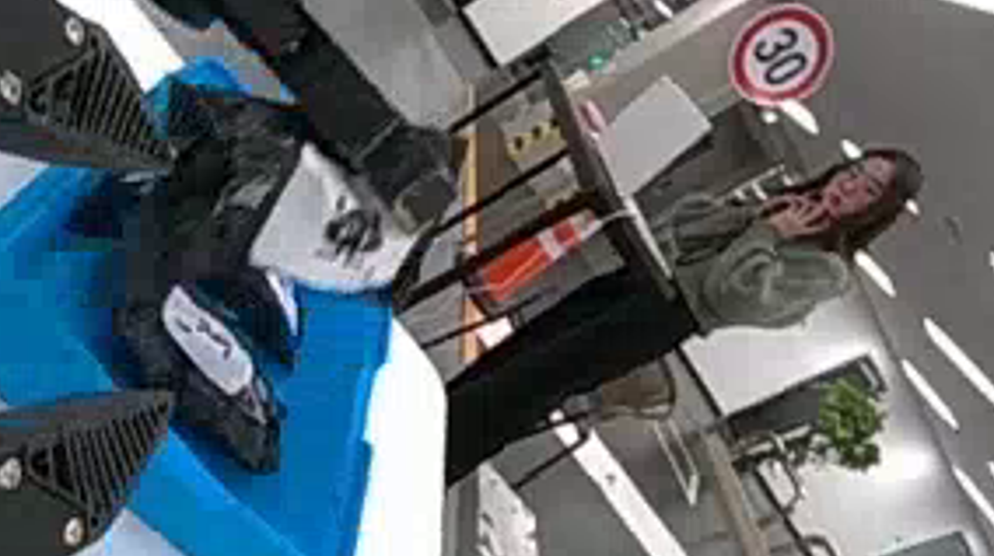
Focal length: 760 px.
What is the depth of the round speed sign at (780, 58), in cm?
320.3
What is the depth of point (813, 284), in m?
1.924
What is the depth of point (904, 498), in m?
6.925
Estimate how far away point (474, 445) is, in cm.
204.7
